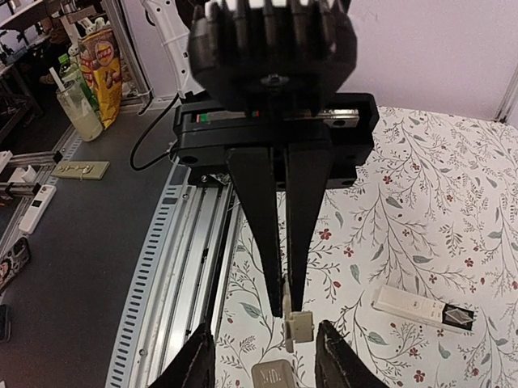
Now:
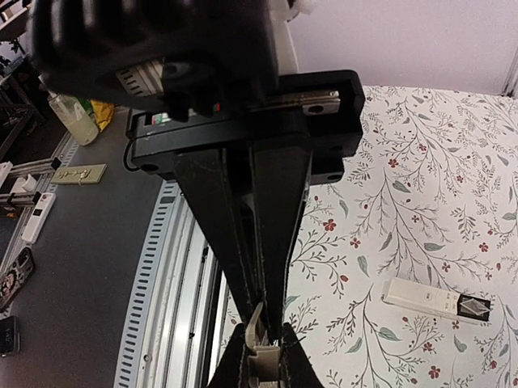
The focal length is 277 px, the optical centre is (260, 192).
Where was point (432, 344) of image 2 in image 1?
[418, 350]
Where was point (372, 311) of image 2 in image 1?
[362, 316]
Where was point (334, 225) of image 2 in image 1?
[329, 234]
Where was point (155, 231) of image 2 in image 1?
[156, 230]
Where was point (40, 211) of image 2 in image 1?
[39, 202]
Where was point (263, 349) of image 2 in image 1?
[298, 314]
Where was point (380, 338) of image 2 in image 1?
[369, 342]
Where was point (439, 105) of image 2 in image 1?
[434, 127]
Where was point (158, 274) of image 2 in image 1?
[157, 271]
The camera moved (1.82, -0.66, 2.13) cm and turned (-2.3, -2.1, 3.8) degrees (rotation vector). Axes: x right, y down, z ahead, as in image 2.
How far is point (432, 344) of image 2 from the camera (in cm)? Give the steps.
In image 1: (418, 350)
Lens distortion: too large to triangulate
Depth ≈ 26.4 cm
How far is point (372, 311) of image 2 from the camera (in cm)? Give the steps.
In image 1: (362, 316)
Lens distortion: too large to triangulate
Depth ≈ 30.9 cm
